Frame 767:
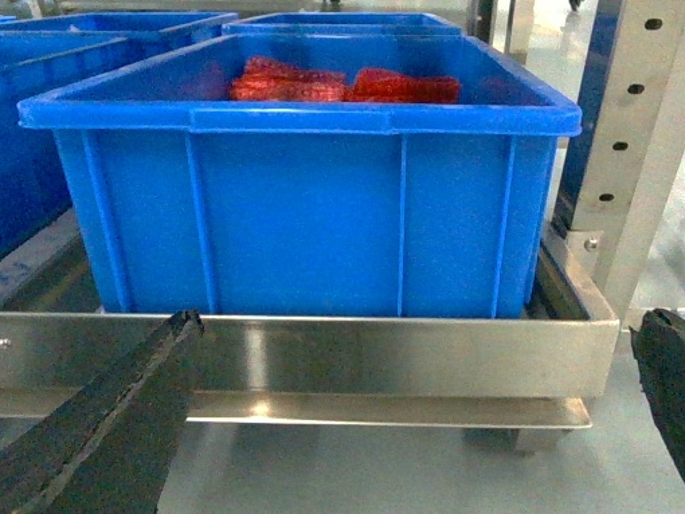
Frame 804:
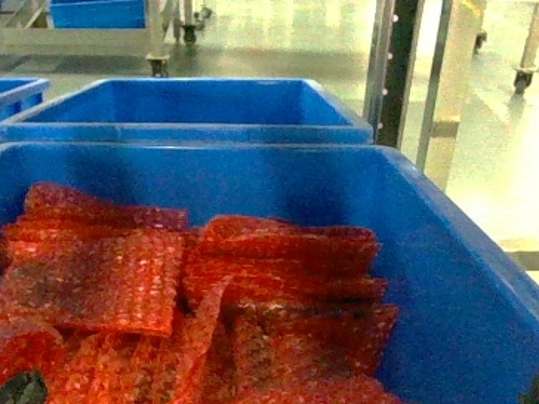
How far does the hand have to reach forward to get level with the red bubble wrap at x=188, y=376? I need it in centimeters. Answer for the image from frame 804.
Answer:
about 16.4 centimetres
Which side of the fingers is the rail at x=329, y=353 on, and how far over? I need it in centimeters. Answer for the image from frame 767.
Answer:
3.8 centimetres left
